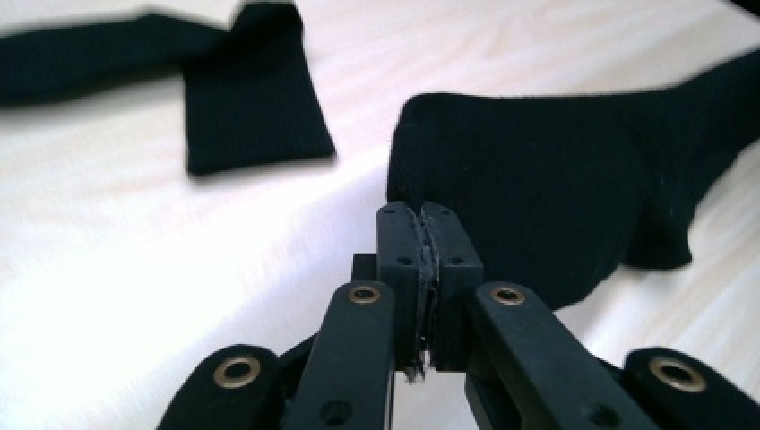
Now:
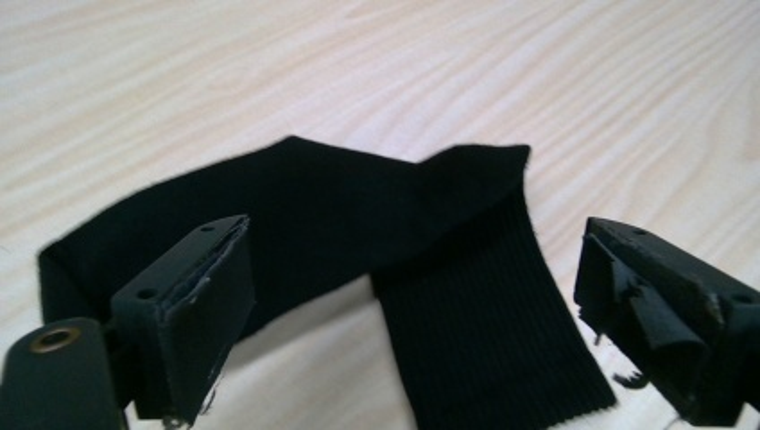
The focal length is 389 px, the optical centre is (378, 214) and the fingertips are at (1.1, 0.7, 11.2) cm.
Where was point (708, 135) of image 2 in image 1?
[464, 39]
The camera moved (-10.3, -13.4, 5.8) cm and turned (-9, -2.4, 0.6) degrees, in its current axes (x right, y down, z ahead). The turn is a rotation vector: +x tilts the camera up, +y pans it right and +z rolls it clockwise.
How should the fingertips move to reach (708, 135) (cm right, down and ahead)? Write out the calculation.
In image 1: (464, 39)
Lens distortion: small
Without the rotation = (464, 39) rotated by (9, 2.4, -0.6) degrees = (488, -44)
Parallax in x = 488 - 708 = -220 px
Pixels from centre = 488 - 378 = 110 px
Depth = (focal length * move right - pixels from centre * move ahead) / parallax = (389 * (-10.3) - 110 * 5.8) / (-220) = (-4006.7 - 638) / (-220) = -4644.7 / (-220) = 21.1 cm
Right of the camera ~ 18.1 cm
Down from the camera ~ -4.3 cm
Offset = (right, down, depth) - fingertips = (18.1, -4.3, 21.1) - (1.1, 0.7, 11.2) = (17.0, -5.0, 9.9) cm
Between the fingers? no
